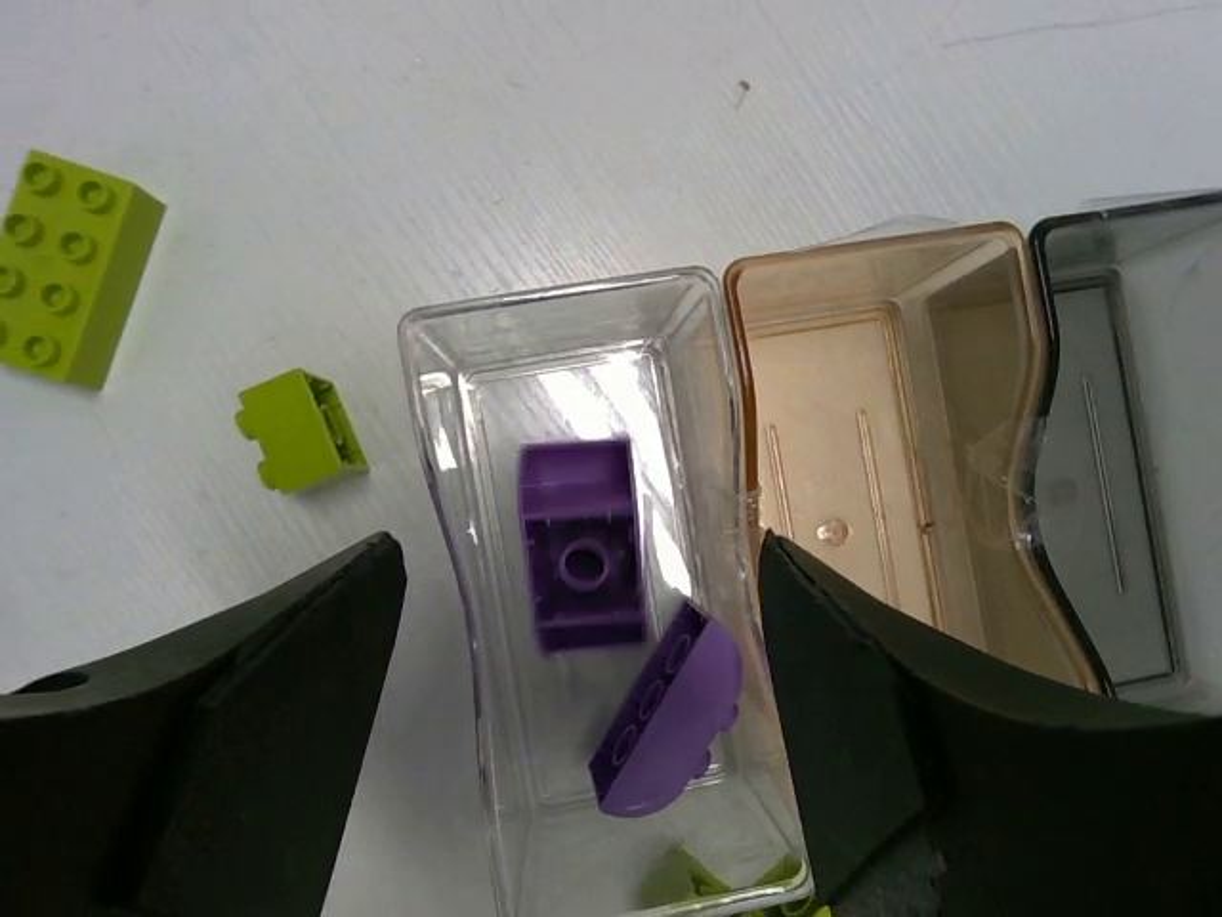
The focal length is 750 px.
- From the camera's view, to reach the shorter lime green brick at (294, 415), which way must the purple brick at (655, 749) travel horizontally?
Options: right | left
- left
- To land on the purple brick at (655, 749), should the shorter lime green brick at (294, 415) move up or down on screen?
Options: up | down
- down
